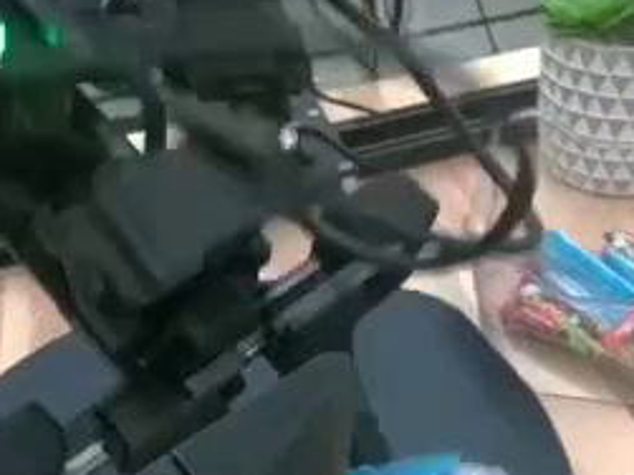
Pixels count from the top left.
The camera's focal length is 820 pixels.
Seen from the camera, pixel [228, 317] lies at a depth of 26 cm.
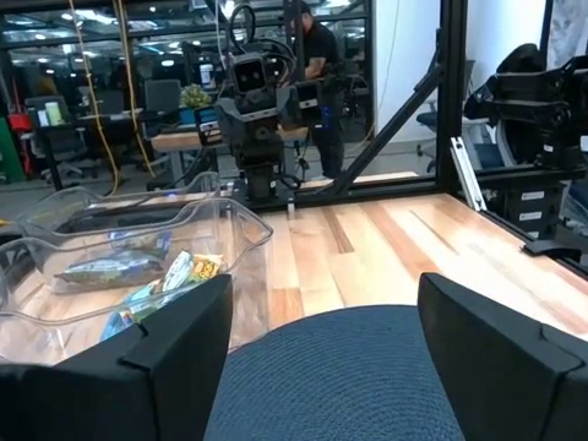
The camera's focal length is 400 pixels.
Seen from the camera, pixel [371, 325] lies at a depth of 40 cm.
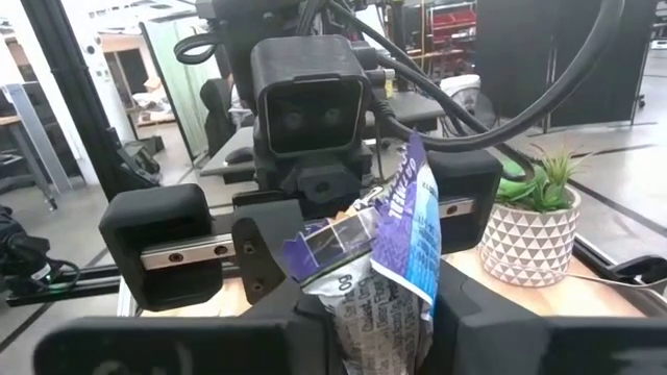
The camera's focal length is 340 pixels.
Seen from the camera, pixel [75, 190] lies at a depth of 401 cm.
